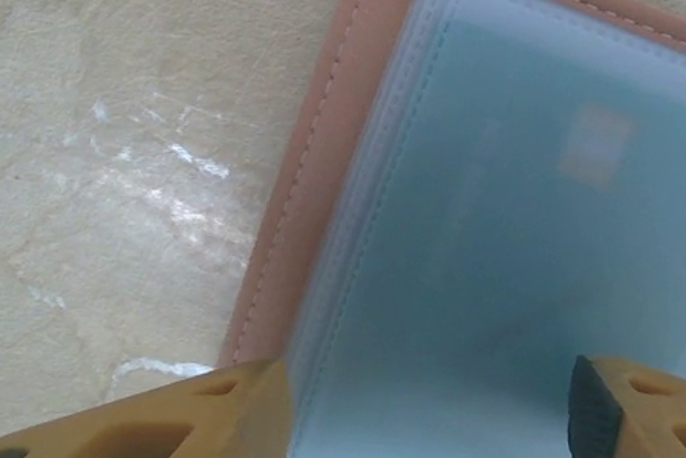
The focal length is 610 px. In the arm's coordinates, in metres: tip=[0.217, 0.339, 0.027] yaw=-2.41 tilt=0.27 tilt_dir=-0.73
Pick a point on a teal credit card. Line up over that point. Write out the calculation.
Teal credit card: pixel (556, 248)
Spot straight below the gripper: (435, 363)
Error right in the picture ≈ 0.019 m
Error up in the picture ≈ 0.020 m
Picture right, in the arm's axes = (cos(yaw), sin(yaw)) = (cos(-2.41), sin(-2.41)) = (-0.744, -0.668)
Picture up, in the arm's axes = (-sin(yaw), cos(yaw)) = (0.668, -0.744)
Move = error right · picture right + error up · picture up = 0.019 · (-0.744, -0.668) + 0.020 · (0.668, -0.744) = (-0.001, -0.028) m
New position = tip + move = (0.217, 0.339) + (-0.001, -0.028) = (0.216, 0.311) m
Distance to move = √((-0.001)² + (-0.028)²) = 0.028 m
Lined up to begin with (within 0.02 m)? 0.028 ≥ 0.02, so no
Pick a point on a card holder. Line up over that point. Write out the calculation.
Card holder: pixel (323, 134)
Spot straight below the gripper: (435, 363)
Error right in the picture ≈ -0.019 m
Error up in the picture ≈ 0.037 m
Picture right, in the arm's axes = (cos(yaw), sin(yaw)) = (cos(-2.41), sin(-2.41)) = (-0.744, -0.668)
Picture up, in the arm's axes = (-sin(yaw), cos(yaw)) = (0.668, -0.744)
Move = error right · picture right + error up · picture up = -0.019 · (-0.744, -0.668) + 0.037 · (0.668, -0.744) = (0.039, -0.015) m
New position = tip + move = (0.217, 0.339) + (0.039, -0.015) = (0.256, 0.324) m
Distance to move = √(0.039² + (-0.015)²) = 0.042 m
Lined up to begin with (within 0.02 m)? 0.042 ≥ 0.02, so no
